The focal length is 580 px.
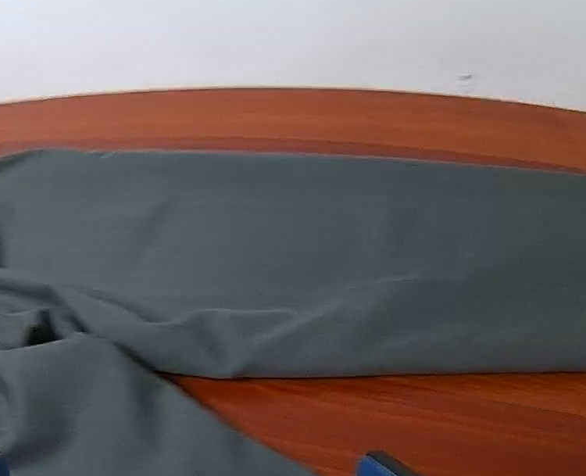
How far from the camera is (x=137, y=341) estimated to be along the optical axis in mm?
368

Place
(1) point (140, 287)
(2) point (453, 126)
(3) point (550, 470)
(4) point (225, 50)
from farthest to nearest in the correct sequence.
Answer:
(4) point (225, 50) → (2) point (453, 126) → (1) point (140, 287) → (3) point (550, 470)

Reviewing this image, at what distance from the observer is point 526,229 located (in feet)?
1.305

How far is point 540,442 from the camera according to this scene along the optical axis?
286 mm

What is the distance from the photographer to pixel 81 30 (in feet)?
2.073

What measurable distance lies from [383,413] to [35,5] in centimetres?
60.6

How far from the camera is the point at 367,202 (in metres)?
0.441

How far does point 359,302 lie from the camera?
1.209ft

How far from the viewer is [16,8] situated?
0.629 meters

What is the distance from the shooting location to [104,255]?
1.421 ft

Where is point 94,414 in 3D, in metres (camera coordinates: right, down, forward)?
(-0.120, 0.107, 0.329)

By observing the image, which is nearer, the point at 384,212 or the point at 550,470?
the point at 550,470

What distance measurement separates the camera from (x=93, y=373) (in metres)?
0.349

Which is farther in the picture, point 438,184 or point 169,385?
point 438,184

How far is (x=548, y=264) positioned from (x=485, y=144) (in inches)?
6.19

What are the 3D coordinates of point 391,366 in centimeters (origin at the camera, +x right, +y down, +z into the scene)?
(5.9, 7.2, 33.1)

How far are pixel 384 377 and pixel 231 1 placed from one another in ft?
1.340

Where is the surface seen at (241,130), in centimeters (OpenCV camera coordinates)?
(-4.8, -10.6, 56.5)

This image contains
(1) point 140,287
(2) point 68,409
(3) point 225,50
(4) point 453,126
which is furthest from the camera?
(3) point 225,50

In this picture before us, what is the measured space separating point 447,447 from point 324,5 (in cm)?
41.3

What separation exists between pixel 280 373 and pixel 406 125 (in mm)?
289

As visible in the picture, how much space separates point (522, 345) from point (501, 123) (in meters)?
0.261

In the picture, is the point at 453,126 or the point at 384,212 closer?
the point at 384,212
